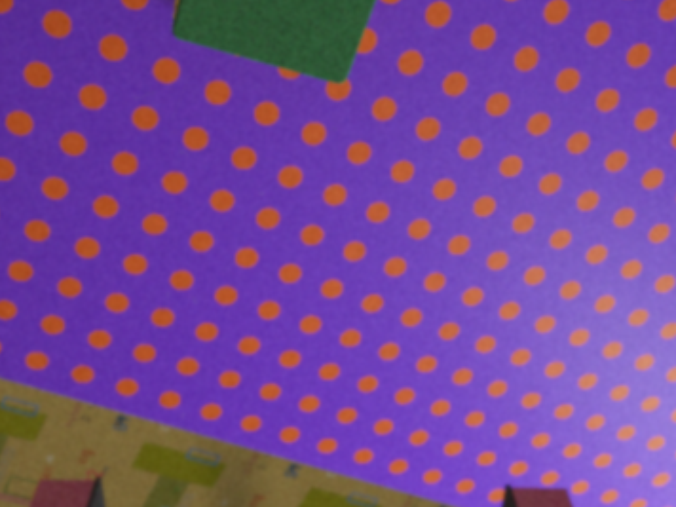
Between the spot at pixel x=574, y=306 and the spot at pixel x=409, y=84, which is at greater depth?
The spot at pixel x=574, y=306.

What's the z-distance of the spot at pixel x=242, y=468 from the camera? (Unit: centimetres) No need to be exact.
~167 centimeters.

What's the distance to the spot at pixel x=21, y=109 from the camera position? (Unit: centimetres) No need to be exact.
~26 centimeters.

the spot at pixel x=242, y=145 vs the spot at pixel x=232, y=458, which is further away
The spot at pixel x=232, y=458.

